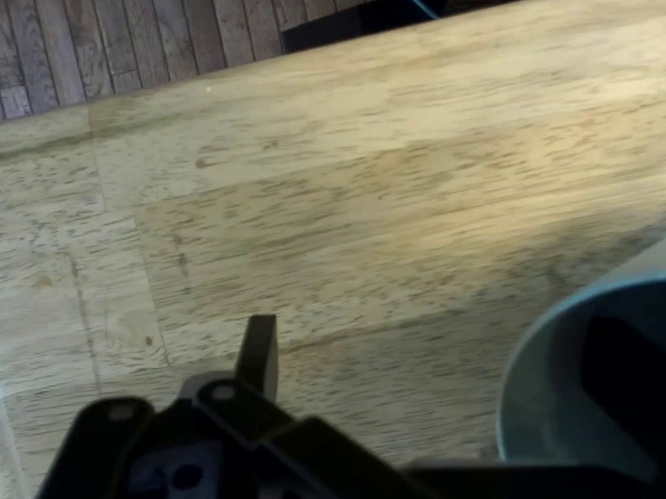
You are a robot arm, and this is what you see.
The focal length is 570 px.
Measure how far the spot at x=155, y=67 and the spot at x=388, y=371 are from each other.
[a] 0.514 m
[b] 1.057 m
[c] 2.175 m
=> [b]
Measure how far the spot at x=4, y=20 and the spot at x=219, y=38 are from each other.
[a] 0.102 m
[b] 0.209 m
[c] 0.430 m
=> [c]
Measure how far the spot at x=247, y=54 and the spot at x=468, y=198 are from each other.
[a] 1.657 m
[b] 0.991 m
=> [b]
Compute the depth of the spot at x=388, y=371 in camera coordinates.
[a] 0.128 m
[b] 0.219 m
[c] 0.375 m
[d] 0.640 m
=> [b]
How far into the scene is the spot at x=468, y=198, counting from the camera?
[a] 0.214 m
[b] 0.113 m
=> [a]
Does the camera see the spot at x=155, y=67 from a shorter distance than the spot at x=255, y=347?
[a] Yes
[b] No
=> [b]
